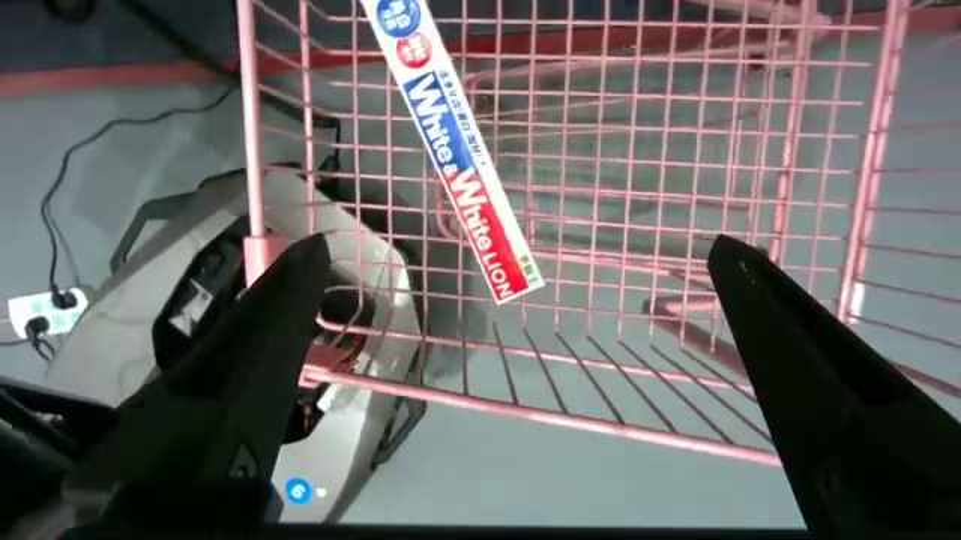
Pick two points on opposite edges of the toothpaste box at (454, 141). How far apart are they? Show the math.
Real size ≈ 3.3 cm
Edge pixels: (428, 153), (478, 132)
Size in pixels = √((478 − 428)² + (153 − 132)²) = 54 px
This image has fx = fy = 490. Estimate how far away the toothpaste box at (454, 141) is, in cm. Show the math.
Distance from the camera = focal length × real size / size in pixels = 490 × 3.3 / 54 = 29.9 cm
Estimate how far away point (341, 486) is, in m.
0.798
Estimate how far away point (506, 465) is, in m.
0.969
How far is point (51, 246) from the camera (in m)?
1.097
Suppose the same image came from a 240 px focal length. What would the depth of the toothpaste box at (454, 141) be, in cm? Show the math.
Distance from the camera = focal length × real size / size in pixels = 240 × 3.3 / 54 = 14.7 cm
